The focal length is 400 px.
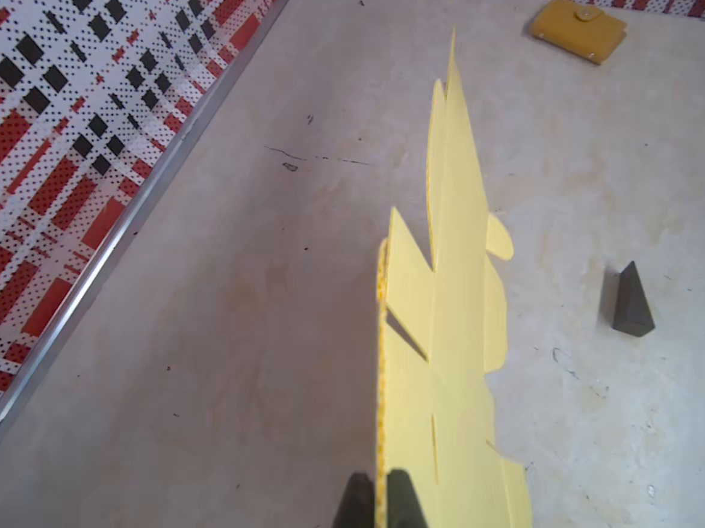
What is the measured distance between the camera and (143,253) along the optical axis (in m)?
0.51

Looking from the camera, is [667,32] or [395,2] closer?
[667,32]

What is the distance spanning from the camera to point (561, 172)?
1.519 feet

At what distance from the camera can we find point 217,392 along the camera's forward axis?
0.43 metres

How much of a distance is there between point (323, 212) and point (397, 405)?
0.40 metres

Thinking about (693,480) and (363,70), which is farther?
(363,70)

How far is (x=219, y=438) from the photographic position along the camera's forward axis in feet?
1.34

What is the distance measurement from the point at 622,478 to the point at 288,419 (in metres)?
0.30

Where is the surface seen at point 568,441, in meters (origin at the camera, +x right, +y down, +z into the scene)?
(0.194, 0.148, 0.352)

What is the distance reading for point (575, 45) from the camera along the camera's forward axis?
521mm

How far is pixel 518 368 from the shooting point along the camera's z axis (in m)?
0.38

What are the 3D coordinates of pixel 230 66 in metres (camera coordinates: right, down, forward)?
(-0.189, -0.292, 0.658)

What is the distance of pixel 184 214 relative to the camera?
0.53 m

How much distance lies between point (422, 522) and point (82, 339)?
51.1cm

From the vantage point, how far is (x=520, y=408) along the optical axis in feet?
1.21

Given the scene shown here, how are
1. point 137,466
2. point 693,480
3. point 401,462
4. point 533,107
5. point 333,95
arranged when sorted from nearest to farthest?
point 401,462, point 693,480, point 137,466, point 533,107, point 333,95

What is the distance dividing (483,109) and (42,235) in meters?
0.55

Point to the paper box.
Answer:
(455, 407)
